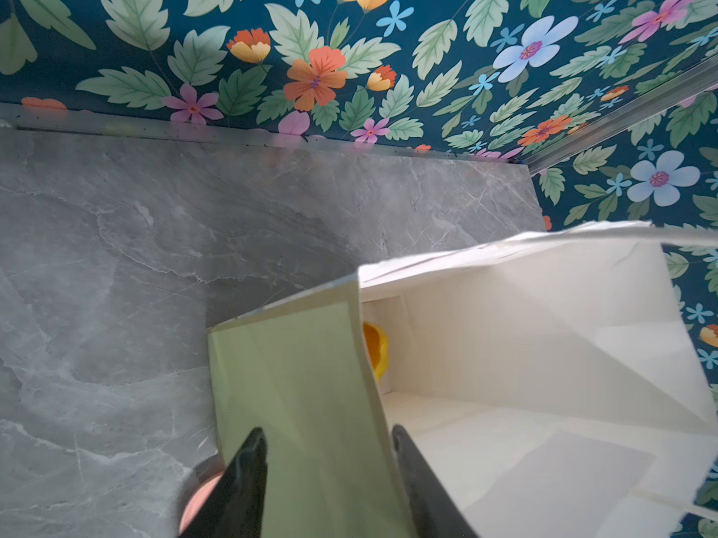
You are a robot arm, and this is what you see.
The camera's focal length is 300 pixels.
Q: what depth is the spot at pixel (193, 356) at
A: The camera is 0.276 m from the spot at pixel (193, 356).
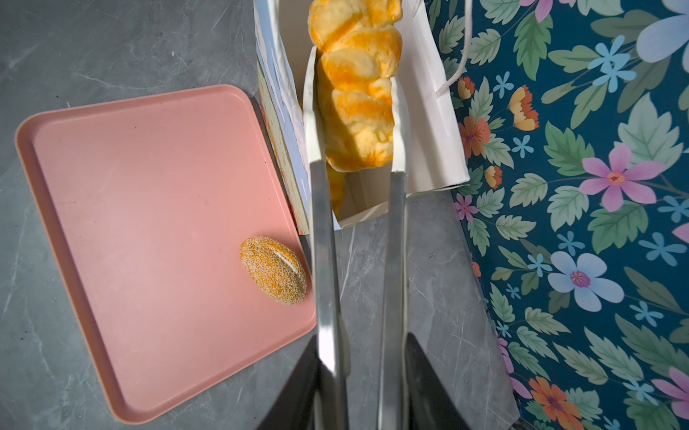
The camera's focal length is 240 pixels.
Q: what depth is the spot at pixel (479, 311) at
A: The camera is 0.508 m from the spot at pixel (479, 311).
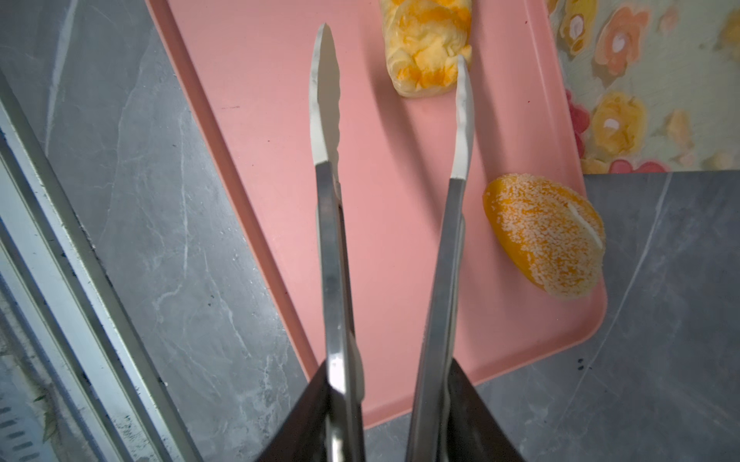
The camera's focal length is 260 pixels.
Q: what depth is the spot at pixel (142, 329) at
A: The camera is 0.221 m from the spot at pixel (142, 329).
